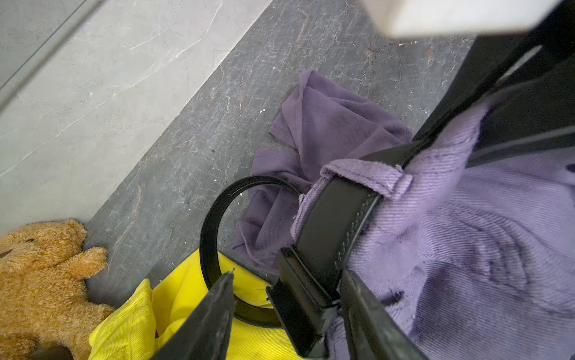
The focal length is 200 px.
[request] What's the camera-distance offset of pixel 104,127 beyond the yellow garment at pixel 174,315? A rough figure will do.
[reply] 12 cm
[request] Give me the range from the camera to the purple trousers at pixel 466,249. A rough figure will do.
[reply] 11 cm
[request] Can you tell how far the black belt at pixel 333,227 is from the camera? A rough figure will do.
[reply] 9 cm
[request] What's the camera's distance to the counter at pixel 201,130? A rough figure will do.
[reply] 46 cm
[request] Compute the depth difference, pixel 155,196 minus pixel 462,241. A rough figure will do.
[reply] 33 cm
[request] Is pixel 376,60 farther from the camera than pixel 334,338? Answer yes or no.
[reply] yes
[request] Looking at this photo, is pixel 340,218 farther from the camera than pixel 239,197? Answer yes or no.
[reply] no
